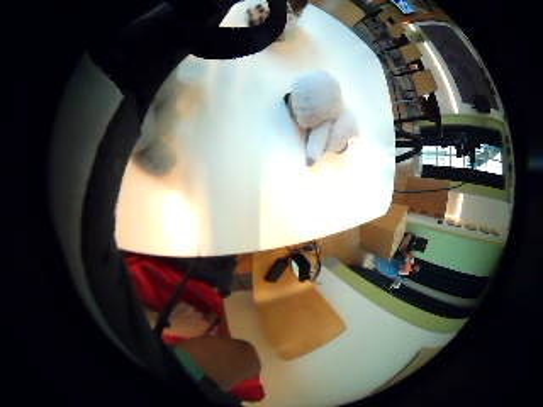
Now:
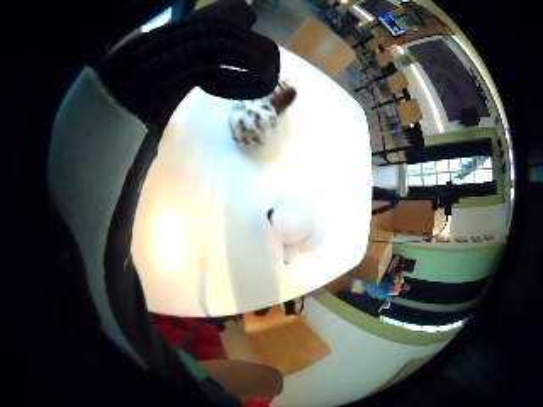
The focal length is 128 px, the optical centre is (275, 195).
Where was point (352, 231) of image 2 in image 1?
[378, 152]
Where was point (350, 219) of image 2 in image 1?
[374, 137]
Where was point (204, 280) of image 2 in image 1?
[201, 188]
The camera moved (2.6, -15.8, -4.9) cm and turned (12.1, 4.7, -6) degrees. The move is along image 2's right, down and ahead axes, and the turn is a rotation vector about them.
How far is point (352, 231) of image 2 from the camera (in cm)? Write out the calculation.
Same point in image 1: (378, 152)
Lens distortion: too large to triangulate
Depth: about 40.5 cm
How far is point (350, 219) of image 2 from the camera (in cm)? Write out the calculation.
Same point in image 1: (374, 137)
Lens distortion: too large to triangulate
Depth: about 39.5 cm
